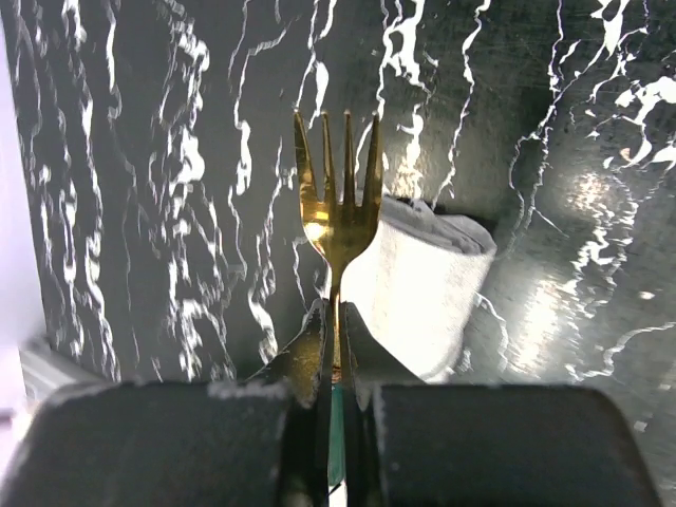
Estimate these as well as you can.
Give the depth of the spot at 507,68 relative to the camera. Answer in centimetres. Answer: Around 21.9 centimetres.
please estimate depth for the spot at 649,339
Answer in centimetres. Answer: It's roughly 22.7 centimetres from the lens.
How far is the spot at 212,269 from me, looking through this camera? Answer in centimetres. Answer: The depth is 35.8 centimetres.
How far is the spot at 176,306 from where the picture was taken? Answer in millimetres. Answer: Roughly 394 millimetres from the viewpoint.
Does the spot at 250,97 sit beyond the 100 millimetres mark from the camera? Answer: yes
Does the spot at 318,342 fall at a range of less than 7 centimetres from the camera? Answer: no
